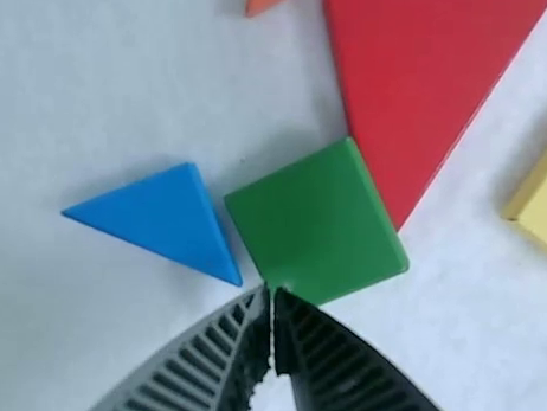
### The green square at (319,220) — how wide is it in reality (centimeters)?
3.3 centimeters

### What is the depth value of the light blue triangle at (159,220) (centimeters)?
12.8 centimeters

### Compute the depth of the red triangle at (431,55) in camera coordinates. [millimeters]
128 millimeters

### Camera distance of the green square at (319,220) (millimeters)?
126 millimeters

